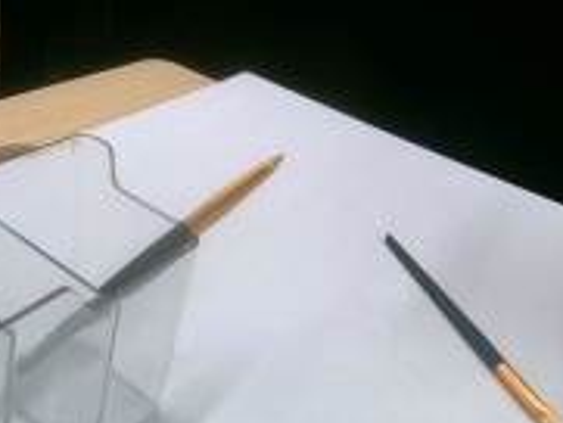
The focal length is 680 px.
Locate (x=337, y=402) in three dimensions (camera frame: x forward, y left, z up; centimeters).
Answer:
(30.4, -2.3, -8.2)

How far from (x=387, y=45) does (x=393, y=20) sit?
4.2cm

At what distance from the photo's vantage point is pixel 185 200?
0.41m

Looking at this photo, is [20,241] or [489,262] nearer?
[20,241]

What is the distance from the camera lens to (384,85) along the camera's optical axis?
1151 mm

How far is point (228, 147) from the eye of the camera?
18.98 inches

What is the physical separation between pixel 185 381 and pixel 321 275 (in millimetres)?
117

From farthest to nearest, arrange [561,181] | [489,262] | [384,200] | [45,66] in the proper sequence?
1. [45,66]
2. [561,181]
3. [384,200]
4. [489,262]

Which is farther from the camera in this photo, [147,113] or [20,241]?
[147,113]

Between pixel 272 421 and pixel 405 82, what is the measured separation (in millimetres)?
919

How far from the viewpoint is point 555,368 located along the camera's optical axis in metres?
0.36

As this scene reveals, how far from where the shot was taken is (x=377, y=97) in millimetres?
1167

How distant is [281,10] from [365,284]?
0.92 m

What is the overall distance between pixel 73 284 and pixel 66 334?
0.03 metres

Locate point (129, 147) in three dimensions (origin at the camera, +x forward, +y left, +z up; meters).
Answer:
(0.449, 0.104, 0.043)

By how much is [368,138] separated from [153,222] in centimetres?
33.9

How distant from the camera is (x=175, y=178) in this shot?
0.43 metres

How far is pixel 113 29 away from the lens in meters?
1.45

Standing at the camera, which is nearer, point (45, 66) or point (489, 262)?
point (489, 262)

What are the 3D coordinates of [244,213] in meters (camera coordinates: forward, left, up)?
(0.416, 0.024, -0.001)

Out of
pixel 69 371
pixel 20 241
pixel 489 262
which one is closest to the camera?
pixel 69 371

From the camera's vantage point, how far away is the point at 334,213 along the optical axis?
17.39 inches

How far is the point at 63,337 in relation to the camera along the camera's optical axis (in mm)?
180
